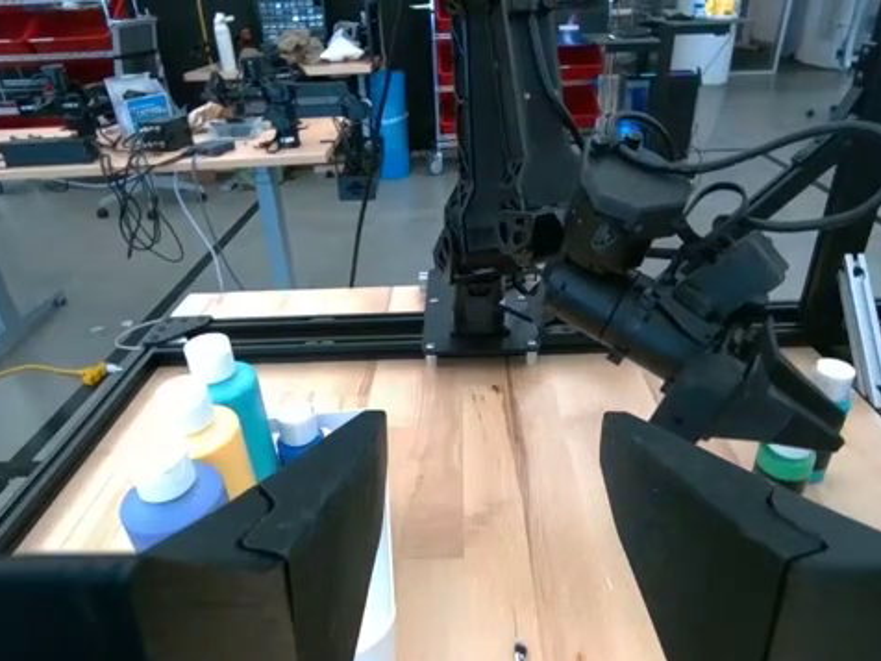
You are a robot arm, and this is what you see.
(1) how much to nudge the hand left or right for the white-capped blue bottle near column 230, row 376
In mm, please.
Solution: Close to 144 mm left.
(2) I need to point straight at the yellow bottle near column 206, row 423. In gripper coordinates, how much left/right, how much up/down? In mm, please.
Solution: You'd move 145 mm left and 104 mm down.
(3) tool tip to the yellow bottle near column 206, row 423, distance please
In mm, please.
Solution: Estimated at 271 mm.
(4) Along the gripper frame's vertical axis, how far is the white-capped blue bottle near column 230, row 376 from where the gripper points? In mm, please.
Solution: Move the gripper 94 mm down.
